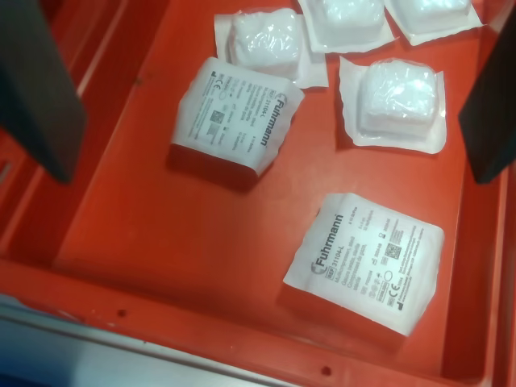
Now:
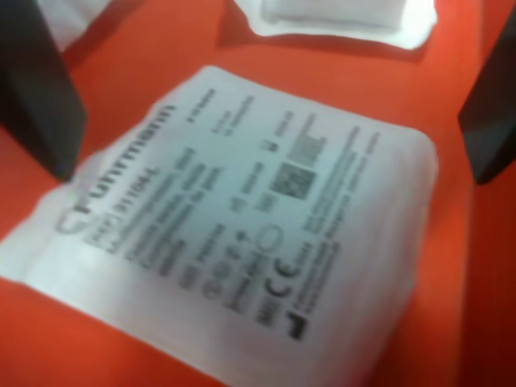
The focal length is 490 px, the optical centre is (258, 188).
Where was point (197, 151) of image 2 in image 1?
[355, 237]
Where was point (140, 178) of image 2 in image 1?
[337, 251]
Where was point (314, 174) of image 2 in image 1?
[400, 248]
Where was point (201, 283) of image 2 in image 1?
[368, 292]
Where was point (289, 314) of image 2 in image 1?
[397, 302]
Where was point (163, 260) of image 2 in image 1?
[354, 284]
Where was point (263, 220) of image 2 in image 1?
[385, 268]
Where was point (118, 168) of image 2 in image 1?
[328, 246]
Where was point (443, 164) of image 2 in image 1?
[445, 219]
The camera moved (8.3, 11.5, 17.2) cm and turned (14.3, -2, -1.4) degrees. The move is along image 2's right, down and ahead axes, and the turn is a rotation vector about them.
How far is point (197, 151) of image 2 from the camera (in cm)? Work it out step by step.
Match in image 1: (355, 237)
Lens distortion: small
Without the rotation = (355, 237) rotated by (-14.3, 2, 1.4) degrees = (376, 370)
Disparity in y = 370 - 151 = 219 px
Pixels from centre = 370 - 188 = 182 px
Depth = (focal length * move down - pixels from centre * move ahead) / disparity = (490 * 11.5 - 182 * 17.2) / 219 = (5635 - 3130.4) / 219 = 2504.6 / 219 = 11.4 cm
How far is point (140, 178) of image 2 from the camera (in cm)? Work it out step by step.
Match in image 1: (337, 251)
Lens distortion: small
Without the rotation = (337, 251) rotated by (-14.3, 2, 1.4) degrees = (357, 385)
Disparity in x = 357 - 140 = 217 px
Pixels from centre = 357 - 258 = 99 px
Depth = (focal length * move right - pixels from centre * move ahead) / disparity = (490 * 8.3 - 99 * 17.2) / 217 = (4067 - 1702.8) / 217 = 2364.2 / 217 = 10.9 cm
